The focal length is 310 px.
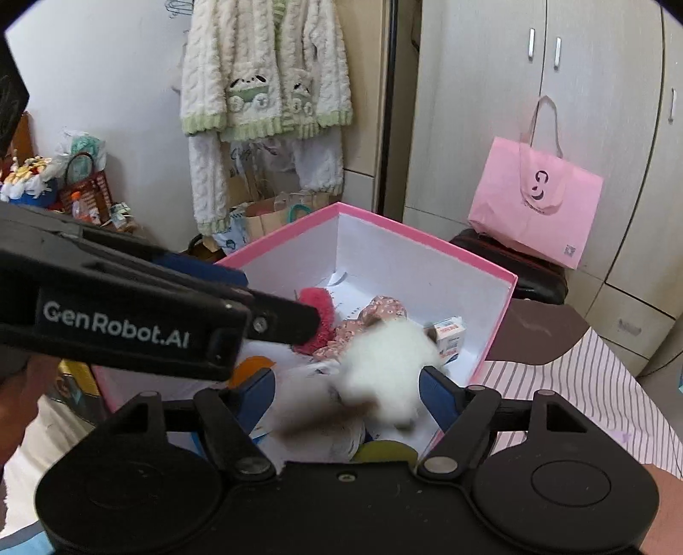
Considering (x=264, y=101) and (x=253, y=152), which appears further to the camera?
(x=253, y=152)

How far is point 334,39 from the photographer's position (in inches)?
29.55

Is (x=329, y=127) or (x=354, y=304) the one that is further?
(x=329, y=127)

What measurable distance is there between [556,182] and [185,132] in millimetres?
964

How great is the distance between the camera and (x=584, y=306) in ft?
2.659

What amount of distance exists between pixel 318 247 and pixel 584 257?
32.97 inches

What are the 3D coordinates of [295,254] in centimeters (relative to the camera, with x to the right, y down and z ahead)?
(-5.1, -4.8, 31.6)

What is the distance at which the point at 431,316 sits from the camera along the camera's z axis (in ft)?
1.090

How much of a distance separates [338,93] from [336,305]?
830mm

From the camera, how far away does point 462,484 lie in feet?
0.168

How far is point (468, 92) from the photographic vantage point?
685mm

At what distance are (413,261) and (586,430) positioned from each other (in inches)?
10.33

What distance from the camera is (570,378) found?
0.317 meters

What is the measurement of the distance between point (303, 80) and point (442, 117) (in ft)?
1.448

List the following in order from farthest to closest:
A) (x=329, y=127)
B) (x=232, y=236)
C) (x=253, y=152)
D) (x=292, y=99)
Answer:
(x=253, y=152), (x=232, y=236), (x=329, y=127), (x=292, y=99)

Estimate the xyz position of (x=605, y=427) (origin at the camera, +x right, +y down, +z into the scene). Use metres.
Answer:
(0.283, 0.138, 0.240)

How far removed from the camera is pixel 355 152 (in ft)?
3.631

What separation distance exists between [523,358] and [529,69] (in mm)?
747

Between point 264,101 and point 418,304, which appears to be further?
point 264,101

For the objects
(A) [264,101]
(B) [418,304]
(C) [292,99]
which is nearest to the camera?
(B) [418,304]

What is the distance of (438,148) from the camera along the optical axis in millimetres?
832

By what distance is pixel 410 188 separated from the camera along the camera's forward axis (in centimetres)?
95.7

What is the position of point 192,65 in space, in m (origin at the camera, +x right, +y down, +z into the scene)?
(-0.403, -0.619, 0.591)
